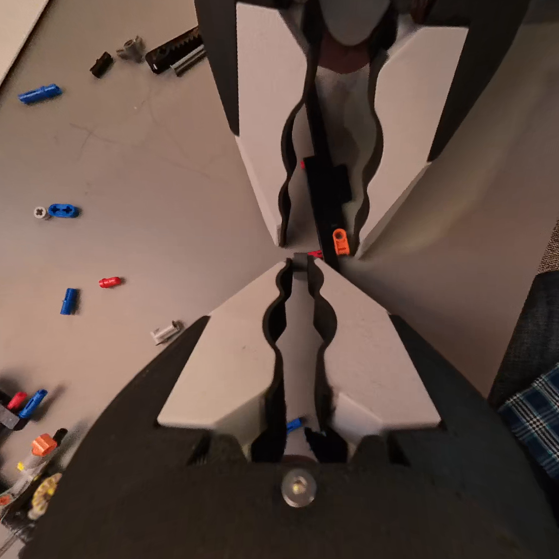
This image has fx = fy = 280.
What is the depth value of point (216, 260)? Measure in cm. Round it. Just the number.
18
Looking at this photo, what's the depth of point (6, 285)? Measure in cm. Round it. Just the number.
19
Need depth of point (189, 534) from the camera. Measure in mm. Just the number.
44
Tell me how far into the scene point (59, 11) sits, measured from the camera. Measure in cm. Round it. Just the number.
21
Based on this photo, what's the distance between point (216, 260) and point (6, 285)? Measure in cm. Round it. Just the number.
13
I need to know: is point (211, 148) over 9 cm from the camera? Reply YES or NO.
YES.
